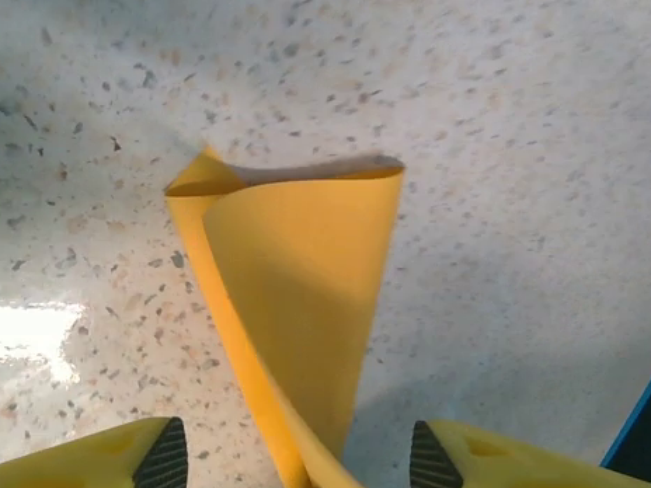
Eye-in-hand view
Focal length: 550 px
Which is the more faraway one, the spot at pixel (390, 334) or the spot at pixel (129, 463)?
the spot at pixel (390, 334)
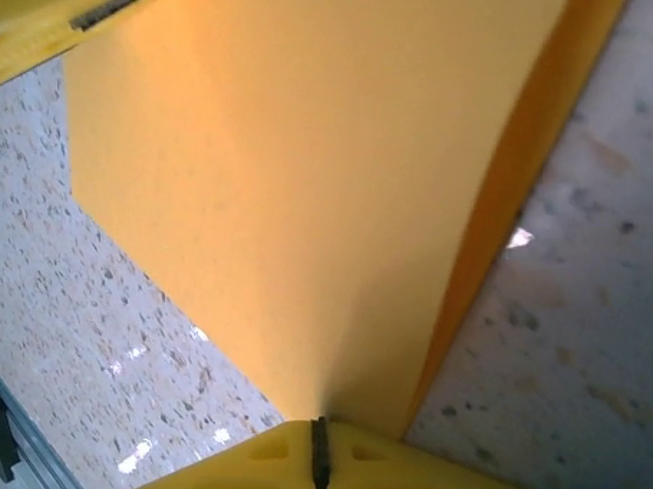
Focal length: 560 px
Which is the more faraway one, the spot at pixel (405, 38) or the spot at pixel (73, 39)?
the spot at pixel (73, 39)
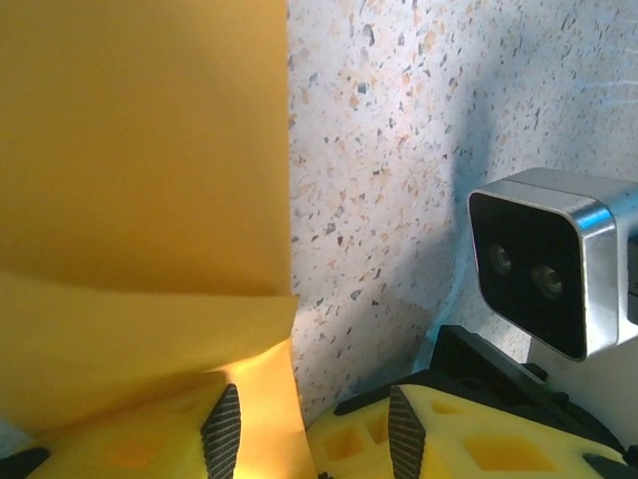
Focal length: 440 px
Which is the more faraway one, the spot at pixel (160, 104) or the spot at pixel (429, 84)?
the spot at pixel (429, 84)
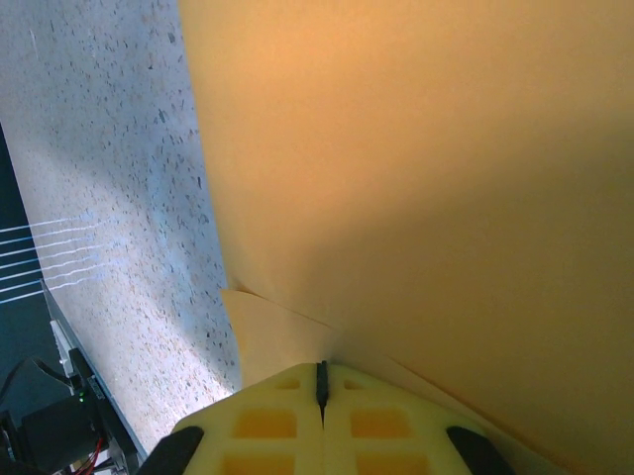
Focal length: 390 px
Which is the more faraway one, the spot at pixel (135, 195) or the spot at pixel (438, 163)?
the spot at pixel (135, 195)
